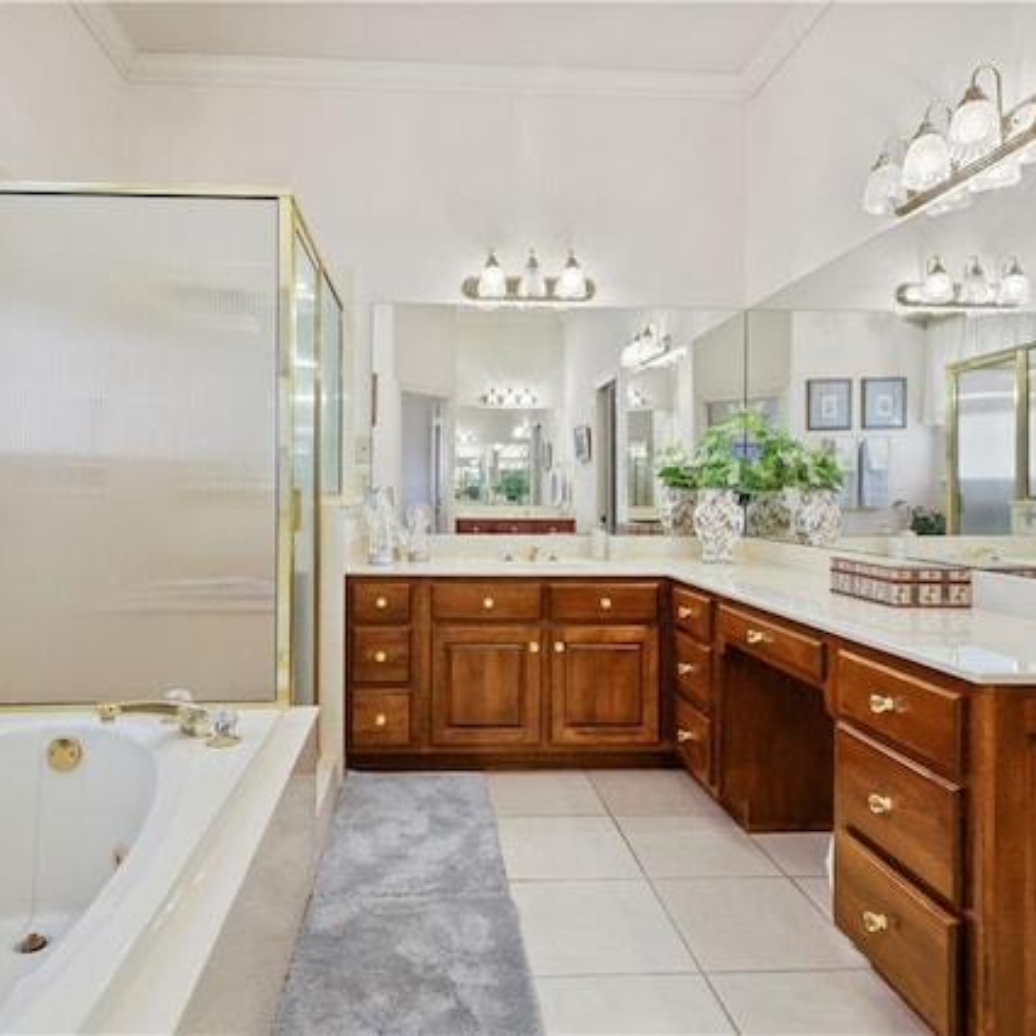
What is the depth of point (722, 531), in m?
3.156
